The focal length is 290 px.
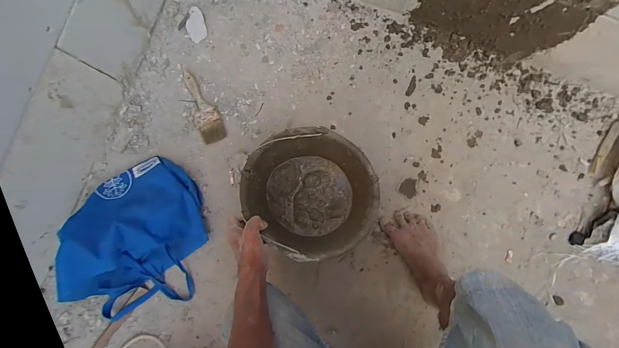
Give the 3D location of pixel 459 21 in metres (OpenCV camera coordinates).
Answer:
(0.345, -0.352, 0.672)

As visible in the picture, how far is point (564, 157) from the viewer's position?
0.691 m

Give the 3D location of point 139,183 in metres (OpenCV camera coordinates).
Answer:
(-0.430, 0.024, 0.738)

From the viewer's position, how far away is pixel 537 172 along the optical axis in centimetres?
69.2

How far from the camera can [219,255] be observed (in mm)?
728

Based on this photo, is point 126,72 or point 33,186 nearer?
point 33,186

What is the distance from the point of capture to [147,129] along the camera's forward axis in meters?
0.767

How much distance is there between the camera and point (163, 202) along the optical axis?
668mm

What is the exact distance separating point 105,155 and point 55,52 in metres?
0.263

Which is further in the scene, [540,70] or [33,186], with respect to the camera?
[540,70]

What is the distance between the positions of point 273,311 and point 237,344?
9.2 centimetres

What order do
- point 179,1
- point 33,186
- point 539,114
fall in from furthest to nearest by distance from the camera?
point 179,1
point 539,114
point 33,186

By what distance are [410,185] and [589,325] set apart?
1.624 ft

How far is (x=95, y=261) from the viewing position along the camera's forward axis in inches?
24.77

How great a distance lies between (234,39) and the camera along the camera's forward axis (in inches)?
30.71

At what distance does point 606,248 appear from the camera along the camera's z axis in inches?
25.70

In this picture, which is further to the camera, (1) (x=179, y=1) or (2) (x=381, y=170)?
(1) (x=179, y=1)

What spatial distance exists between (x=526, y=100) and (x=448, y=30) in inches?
10.05

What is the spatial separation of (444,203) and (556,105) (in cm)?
35.7

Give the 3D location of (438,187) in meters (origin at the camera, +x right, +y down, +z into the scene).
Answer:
(0.313, 0.033, 0.708)

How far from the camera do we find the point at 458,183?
706 mm

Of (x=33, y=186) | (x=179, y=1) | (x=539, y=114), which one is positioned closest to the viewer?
(x=33, y=186)

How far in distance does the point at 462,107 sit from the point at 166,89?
0.759 meters
